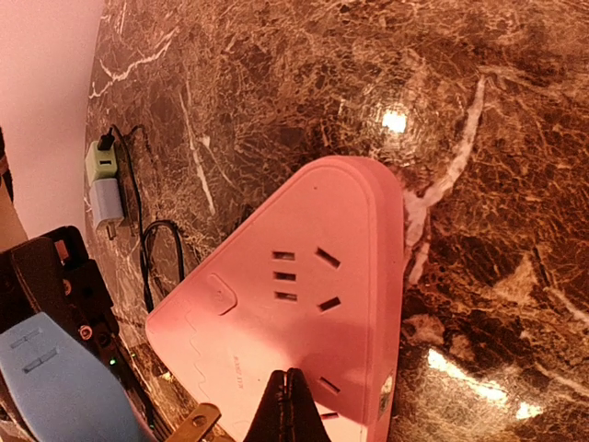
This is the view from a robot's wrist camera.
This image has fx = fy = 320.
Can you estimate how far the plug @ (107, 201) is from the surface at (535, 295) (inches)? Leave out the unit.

12.8

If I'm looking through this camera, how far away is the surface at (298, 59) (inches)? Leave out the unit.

4.7

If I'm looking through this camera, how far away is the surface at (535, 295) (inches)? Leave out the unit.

2.8

